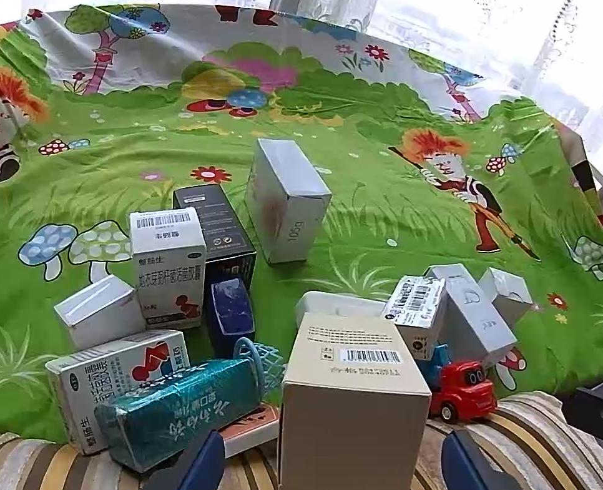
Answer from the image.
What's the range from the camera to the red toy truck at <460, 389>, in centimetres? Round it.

I'd estimate 20 centimetres.

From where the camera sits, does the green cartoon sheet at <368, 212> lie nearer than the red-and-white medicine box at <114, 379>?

No

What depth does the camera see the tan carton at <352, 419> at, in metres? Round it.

Estimated at 0.12 metres.

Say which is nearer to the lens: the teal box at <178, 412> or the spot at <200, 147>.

The nearer one is the teal box at <178, 412>.

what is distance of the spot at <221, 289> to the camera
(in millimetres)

About 237 millimetres from the camera.

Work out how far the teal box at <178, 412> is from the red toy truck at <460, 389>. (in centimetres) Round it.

Somewhere around 16 centimetres.

